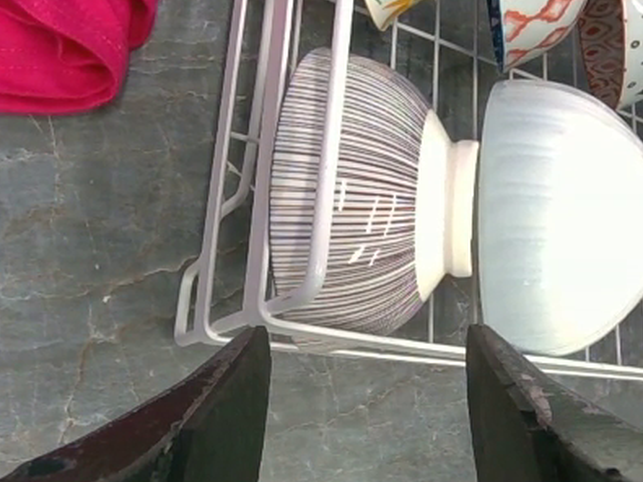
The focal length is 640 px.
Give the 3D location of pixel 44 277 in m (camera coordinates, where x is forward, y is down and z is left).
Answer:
(0.269, 0.015, 0.112)

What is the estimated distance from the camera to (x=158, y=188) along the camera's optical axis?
0.977ft

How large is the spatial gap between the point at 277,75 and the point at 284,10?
0.089 feet

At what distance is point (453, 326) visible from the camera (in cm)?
35.3

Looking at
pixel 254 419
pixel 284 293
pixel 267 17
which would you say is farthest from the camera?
pixel 267 17

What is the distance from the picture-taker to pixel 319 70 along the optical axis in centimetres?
20.4

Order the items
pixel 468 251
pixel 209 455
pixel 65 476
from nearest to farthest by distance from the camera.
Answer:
pixel 65 476 → pixel 209 455 → pixel 468 251

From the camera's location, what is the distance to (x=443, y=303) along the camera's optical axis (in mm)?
353

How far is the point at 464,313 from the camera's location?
14.08 inches

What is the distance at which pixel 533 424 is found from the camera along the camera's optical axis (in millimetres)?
86

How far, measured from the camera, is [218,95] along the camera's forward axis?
0.32m

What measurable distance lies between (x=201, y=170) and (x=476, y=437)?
0.708 ft

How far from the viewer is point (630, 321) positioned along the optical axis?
0.42 metres

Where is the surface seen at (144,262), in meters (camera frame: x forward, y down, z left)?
(0.287, 0.010, 0.078)

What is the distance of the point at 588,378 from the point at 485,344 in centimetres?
30.5

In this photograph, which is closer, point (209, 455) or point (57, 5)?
point (209, 455)

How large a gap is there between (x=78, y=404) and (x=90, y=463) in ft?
0.67

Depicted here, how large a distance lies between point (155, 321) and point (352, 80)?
144 mm

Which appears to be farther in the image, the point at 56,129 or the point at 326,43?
the point at 326,43

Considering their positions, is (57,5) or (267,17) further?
(267,17)

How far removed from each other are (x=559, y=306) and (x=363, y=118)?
0.10 metres

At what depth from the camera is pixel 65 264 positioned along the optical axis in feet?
0.90

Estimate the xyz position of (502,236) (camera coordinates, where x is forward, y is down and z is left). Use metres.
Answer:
(0.213, -0.001, -0.062)
